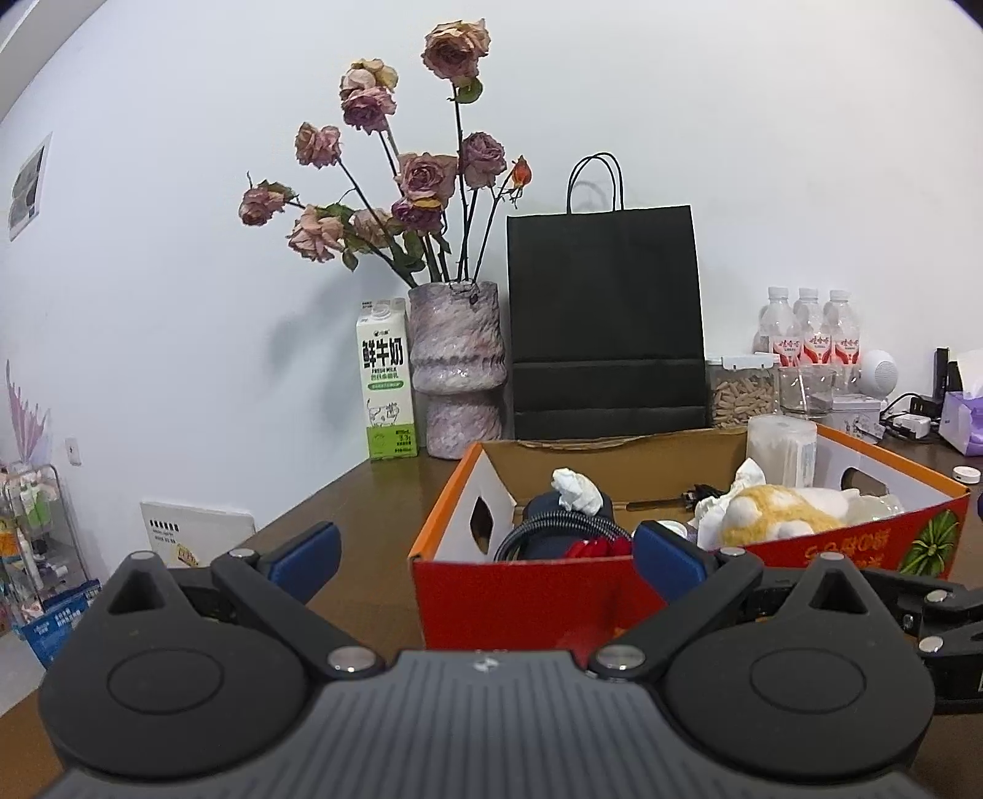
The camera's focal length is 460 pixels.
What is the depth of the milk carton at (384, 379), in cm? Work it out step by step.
True size: about 7.4 cm
Edges: (360, 381), (409, 377)
Size in pixels = sqrt((409 - 360)^2 + (381 - 377)^2) = 49 px
Depth = focal length * true size / size in pixels = 460 * 7.4 / 49 = 69.5 cm
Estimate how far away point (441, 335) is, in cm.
60.8
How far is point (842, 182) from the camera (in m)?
0.56
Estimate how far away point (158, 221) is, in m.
0.81
